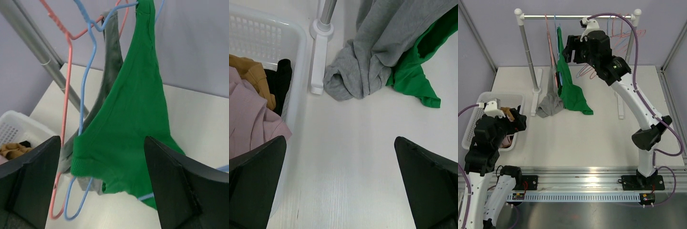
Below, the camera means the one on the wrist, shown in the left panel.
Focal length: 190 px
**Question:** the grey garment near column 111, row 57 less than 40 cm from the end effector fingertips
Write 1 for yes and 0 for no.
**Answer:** 1

